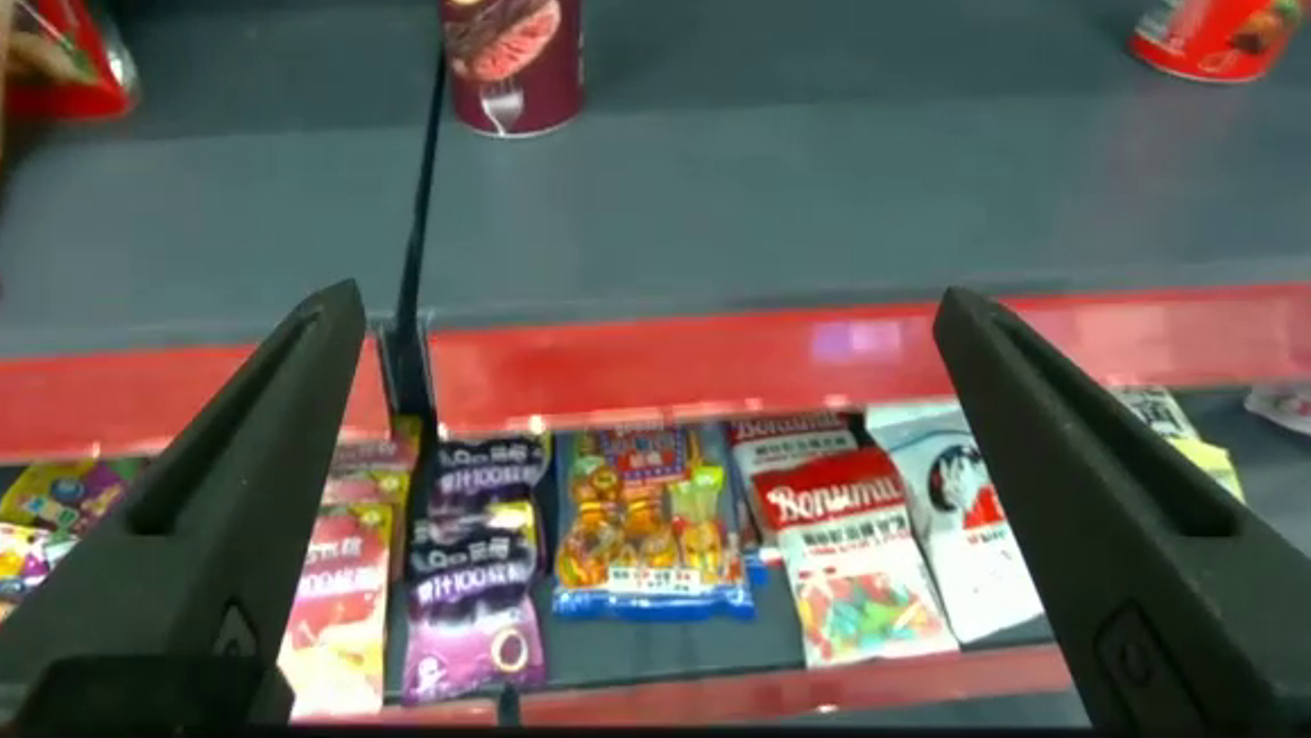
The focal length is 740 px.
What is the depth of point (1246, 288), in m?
0.284
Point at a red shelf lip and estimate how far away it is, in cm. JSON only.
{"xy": [782, 354], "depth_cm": 27.7}
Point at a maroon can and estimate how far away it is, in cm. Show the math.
Position in the image: (515, 23)
Opposite edges: (441, 31), (579, 29)
Apparent size = √((579 − 441)² + (31 − 29)²) = 138 px
Actual size ≈ 6.2 cm
Distance from the camera = focal length × actual size ÷ apparent size = 740 × 6.2 ÷ 138 = 33.2 cm
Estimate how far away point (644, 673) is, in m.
0.572
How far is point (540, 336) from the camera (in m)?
0.270
